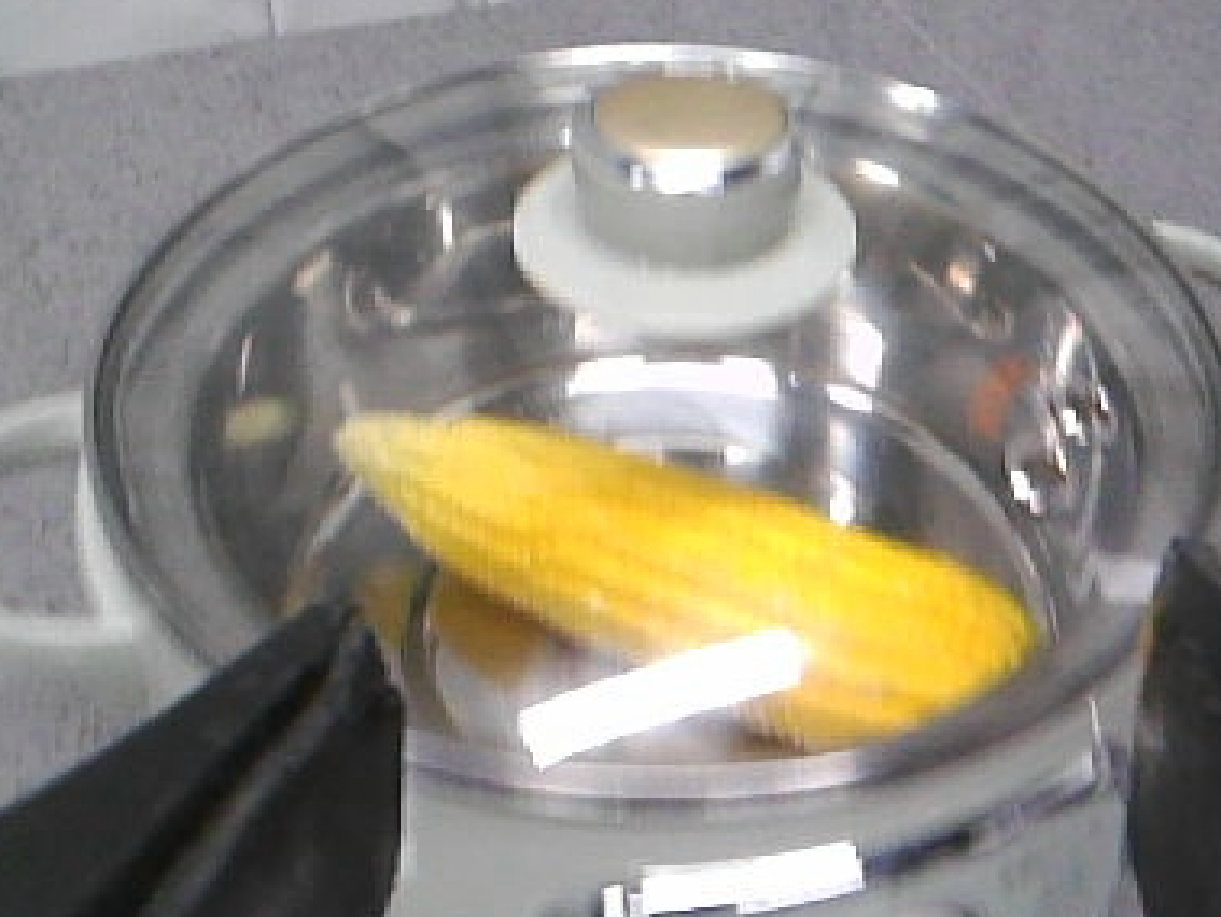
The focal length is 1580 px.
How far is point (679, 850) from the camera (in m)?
0.258
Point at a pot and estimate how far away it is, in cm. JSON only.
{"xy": [780, 272], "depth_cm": 31.5}
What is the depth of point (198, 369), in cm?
33.6
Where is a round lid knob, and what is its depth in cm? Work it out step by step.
Position in the image: (686, 159)
Edges: (576, 171), (796, 171)
Span in the image = 796 - 576 = 220 px
True span ≈ 4.2 cm
Distance from the camera = focal length · true span / span in the image = 1580 · 4.2 / 220 = 30.2 cm
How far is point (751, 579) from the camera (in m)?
0.353
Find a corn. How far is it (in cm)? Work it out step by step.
Position in the image: (628, 553)
Edges: (644, 659), (710, 477)
Span in the image = √((710 - 644)² + (659 - 477)²) = 194 px
True span ≈ 4.7 cm
Distance from the camera = focal length · true span / span in the image = 1580 · 4.7 / 194 = 38.3 cm
